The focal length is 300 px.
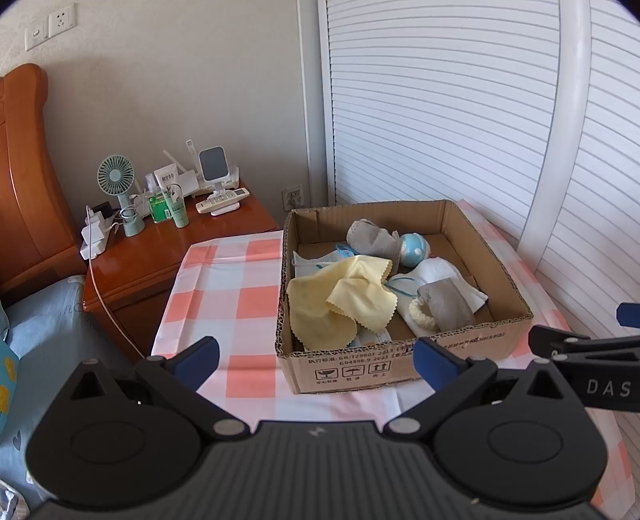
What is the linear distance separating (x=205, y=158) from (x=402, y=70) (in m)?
0.515

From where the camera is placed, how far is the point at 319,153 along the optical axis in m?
1.024

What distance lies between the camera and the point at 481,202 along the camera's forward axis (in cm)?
52.9

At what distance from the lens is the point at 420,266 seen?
1.203 feet

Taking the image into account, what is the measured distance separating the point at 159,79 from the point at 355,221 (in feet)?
2.354

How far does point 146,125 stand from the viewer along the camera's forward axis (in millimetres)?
700

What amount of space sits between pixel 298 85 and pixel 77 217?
2.751ft

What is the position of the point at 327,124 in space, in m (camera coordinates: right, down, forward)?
(0.036, -0.489, 0.933)

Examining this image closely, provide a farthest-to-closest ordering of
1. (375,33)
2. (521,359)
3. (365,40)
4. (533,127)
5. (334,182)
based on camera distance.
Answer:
(334,182) > (365,40) > (375,33) > (533,127) > (521,359)

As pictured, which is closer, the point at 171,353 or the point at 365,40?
the point at 171,353

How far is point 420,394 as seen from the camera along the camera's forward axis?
27.8 cm

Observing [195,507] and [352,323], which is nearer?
[195,507]

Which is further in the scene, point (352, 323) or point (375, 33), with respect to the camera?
point (375, 33)

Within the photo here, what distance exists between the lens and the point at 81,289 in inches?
21.92

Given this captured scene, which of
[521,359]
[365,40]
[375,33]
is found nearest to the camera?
[521,359]

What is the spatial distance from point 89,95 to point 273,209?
782 mm

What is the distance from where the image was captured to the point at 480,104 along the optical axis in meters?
0.432

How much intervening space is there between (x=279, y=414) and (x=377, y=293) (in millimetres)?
167

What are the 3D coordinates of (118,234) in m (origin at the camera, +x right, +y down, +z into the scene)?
(-0.536, -0.091, 0.675)

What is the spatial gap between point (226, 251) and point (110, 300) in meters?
0.297

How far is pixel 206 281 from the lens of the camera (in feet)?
1.414

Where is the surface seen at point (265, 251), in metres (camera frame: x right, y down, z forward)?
(-0.083, -0.027, 0.479)

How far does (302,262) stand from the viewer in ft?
1.256
